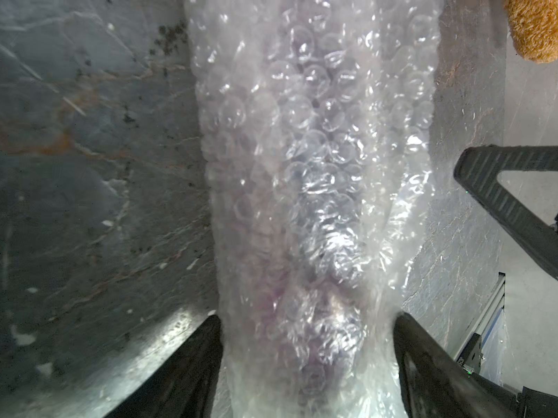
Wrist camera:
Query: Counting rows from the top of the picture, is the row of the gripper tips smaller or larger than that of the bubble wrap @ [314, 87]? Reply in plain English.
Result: The row number is larger for the gripper tips.
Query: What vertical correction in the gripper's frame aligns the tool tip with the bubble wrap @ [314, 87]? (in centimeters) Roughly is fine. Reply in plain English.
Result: The gripper's vertical error to the bubble wrap @ [314, 87], expressed in its own frame, is 8cm up.
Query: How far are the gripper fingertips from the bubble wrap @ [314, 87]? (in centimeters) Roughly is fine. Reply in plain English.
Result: The distance from the fingertips to the bubble wrap @ [314, 87] is 9cm.
